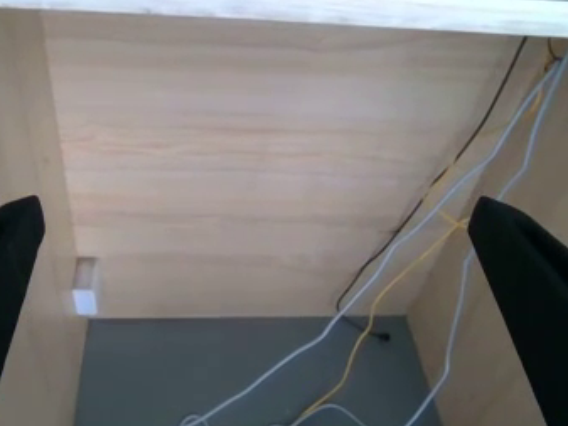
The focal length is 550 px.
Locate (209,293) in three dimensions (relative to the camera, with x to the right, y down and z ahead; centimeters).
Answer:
(-15.8, 17.4, 119.2)

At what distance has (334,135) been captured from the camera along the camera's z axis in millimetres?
954

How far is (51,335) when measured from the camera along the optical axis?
2.719 feet

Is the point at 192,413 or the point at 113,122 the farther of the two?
the point at 192,413

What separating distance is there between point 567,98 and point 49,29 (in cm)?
73.6

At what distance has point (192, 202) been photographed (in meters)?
1.009

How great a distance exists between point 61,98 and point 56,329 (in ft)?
1.189

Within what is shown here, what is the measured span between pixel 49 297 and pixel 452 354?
76.9cm

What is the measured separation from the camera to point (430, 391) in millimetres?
1208

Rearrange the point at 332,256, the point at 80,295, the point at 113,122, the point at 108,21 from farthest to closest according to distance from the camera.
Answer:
the point at 332,256, the point at 80,295, the point at 113,122, the point at 108,21

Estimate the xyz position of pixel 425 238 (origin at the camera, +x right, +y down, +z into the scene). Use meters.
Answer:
(0.274, 0.053, 1.148)

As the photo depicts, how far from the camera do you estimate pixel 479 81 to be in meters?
0.925

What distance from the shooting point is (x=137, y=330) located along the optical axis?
3.901ft

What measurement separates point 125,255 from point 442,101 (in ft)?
2.044

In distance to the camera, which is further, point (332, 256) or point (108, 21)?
point (332, 256)

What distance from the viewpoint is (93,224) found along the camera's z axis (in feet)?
3.295

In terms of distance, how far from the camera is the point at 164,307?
47.17 inches

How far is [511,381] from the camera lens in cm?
98.4

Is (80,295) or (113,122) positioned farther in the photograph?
(80,295)

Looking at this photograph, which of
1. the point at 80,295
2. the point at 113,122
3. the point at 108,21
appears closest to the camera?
the point at 108,21

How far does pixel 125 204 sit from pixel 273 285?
0.379 meters

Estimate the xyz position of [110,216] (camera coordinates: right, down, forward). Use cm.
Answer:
(-31.2, 0.8, 99.7)

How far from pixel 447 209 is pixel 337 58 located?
395 mm
